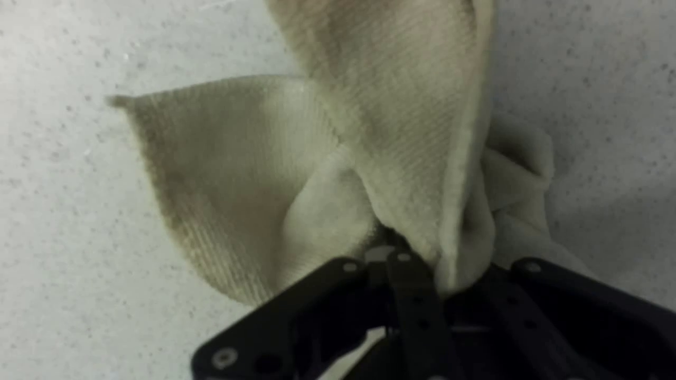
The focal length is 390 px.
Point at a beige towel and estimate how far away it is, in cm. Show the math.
Location: (297, 161)
Edge pixels: (146, 158), (546, 136)
Size in pixels = sqrt((546 - 146)**2 + (158 - 136)**2) = 401 px
Actual size ~ 16.0 cm
Depth = focal length * actual size / size in pixels = 390 * 16.0 / 401 = 15.6 cm
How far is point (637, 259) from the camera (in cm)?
18.3
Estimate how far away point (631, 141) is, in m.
0.164
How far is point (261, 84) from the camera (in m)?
0.153
